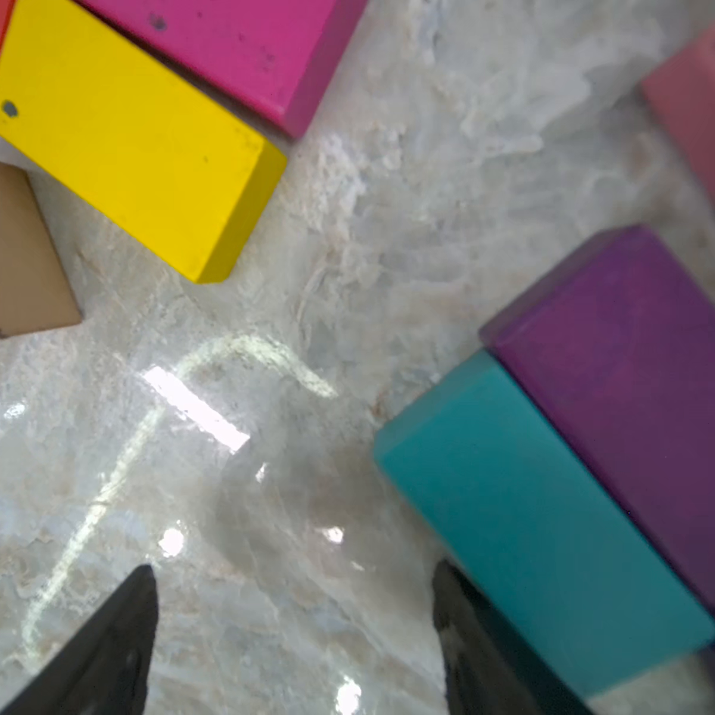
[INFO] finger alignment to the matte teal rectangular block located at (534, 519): right 4 centimeters, up 3 centimeters
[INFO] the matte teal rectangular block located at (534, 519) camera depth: 7 centimeters
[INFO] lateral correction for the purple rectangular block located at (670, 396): right
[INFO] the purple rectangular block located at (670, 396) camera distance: 7 centimeters
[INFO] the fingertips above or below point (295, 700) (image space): above
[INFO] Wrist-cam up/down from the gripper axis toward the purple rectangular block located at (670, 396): up
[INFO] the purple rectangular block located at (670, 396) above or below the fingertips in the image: above
